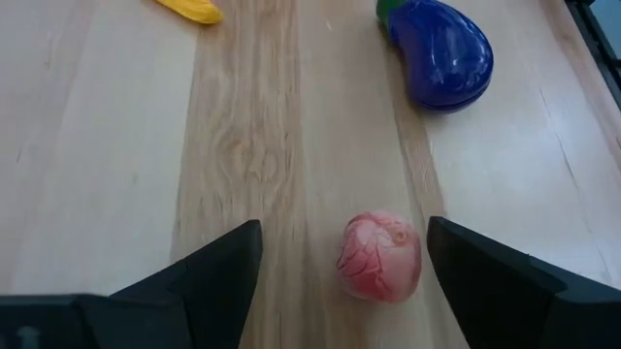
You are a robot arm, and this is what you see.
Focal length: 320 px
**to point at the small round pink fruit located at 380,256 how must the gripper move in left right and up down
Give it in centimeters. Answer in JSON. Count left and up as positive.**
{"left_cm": -1.1, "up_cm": -0.1}

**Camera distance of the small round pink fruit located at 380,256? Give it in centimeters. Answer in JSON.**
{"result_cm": 9.8}

